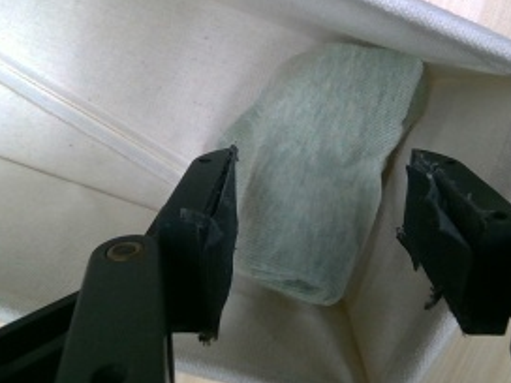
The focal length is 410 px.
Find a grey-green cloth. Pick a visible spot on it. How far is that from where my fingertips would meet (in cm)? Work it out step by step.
Where the fingertips would meet: pixel (322, 188), depth ≈ 11.4 cm
Grey-green cloth: pixel (316, 136), depth ≈ 13.1 cm
Forward = object depth - fingertip depth = 13.1 - 11.4 = 1.7 cm
Right of the fingertips ≈ 0.0 cm
Down from the fingertips ≈ -1.6 cm
Total distance = sqrt(forward^2 + right^2 + down^2) = sqrt(1.7^2 + 0.0^2 + (-1.6)^2) = 2.3 cm
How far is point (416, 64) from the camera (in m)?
0.128
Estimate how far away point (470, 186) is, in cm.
8.2
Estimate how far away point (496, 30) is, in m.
0.190
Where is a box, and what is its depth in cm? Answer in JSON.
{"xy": [87, 47], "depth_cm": 17.9}
